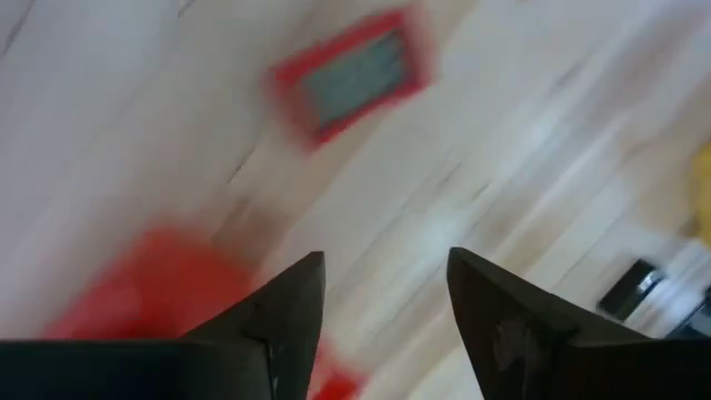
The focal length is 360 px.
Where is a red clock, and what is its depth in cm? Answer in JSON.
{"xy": [359, 72], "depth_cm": 14.5}
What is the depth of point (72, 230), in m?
0.138
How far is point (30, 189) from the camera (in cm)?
12.7
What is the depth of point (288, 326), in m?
0.066
